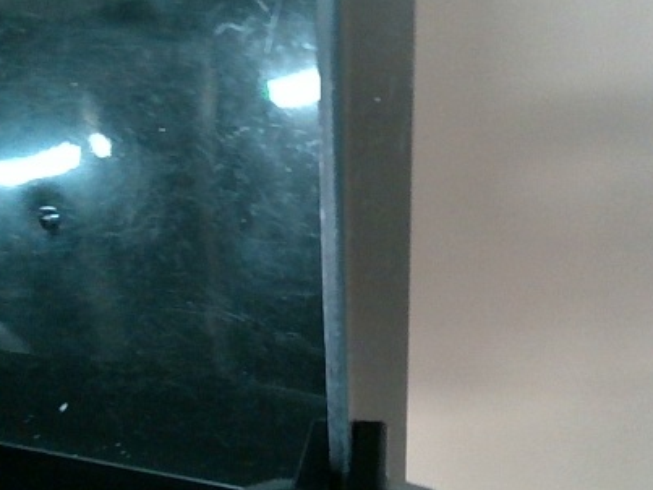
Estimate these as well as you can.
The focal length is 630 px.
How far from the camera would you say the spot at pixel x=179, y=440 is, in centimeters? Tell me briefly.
28.0 centimetres from the camera.
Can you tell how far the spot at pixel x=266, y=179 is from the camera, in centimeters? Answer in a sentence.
The depth is 24.0 centimetres.
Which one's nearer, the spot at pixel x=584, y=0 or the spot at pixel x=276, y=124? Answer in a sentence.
The closer one is the spot at pixel x=276, y=124.
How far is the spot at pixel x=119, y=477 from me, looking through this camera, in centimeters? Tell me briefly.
28.2 centimetres.
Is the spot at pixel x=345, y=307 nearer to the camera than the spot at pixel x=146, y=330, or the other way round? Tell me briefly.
The spot at pixel x=345, y=307, I think.
